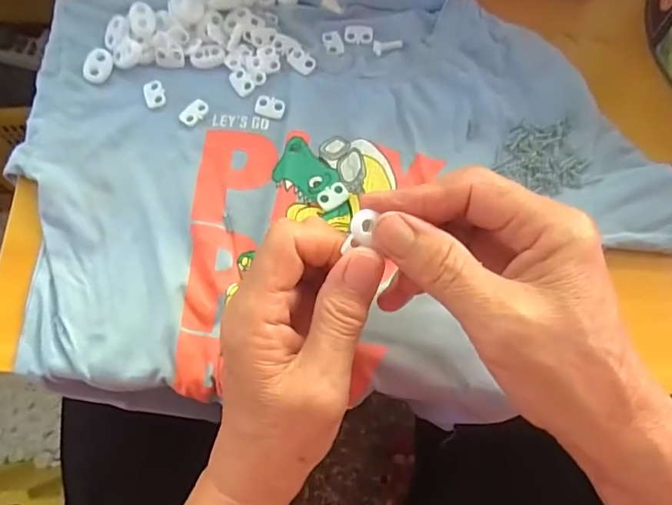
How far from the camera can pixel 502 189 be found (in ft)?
0.649

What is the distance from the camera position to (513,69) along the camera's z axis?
1.082 feet

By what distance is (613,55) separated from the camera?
34.7cm

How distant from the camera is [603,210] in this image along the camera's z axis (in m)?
0.301

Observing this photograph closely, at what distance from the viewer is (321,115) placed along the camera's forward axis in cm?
32.1

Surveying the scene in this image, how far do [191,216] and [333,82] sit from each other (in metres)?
0.126

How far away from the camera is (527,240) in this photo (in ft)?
0.644

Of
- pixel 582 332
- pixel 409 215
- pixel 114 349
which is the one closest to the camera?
pixel 582 332

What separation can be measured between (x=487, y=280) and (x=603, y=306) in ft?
0.140

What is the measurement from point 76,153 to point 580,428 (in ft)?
0.989

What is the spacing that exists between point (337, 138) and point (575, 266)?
0.175 m

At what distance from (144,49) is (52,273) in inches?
5.94

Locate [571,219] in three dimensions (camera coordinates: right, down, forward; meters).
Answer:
(0.089, -0.012, 0.192)

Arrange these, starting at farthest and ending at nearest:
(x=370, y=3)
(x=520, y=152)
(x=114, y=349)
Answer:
(x=370, y=3) > (x=520, y=152) > (x=114, y=349)

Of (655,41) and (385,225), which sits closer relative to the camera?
(385,225)

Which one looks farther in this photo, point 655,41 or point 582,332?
point 655,41

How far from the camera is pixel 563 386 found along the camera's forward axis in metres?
0.184

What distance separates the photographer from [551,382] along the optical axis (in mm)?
184

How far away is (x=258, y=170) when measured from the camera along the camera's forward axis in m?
0.309

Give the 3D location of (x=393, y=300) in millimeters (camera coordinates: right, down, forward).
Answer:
(27, 23, 240)

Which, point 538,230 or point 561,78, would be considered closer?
point 538,230

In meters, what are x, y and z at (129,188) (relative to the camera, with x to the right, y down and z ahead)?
(-0.123, -0.038, 0.302)
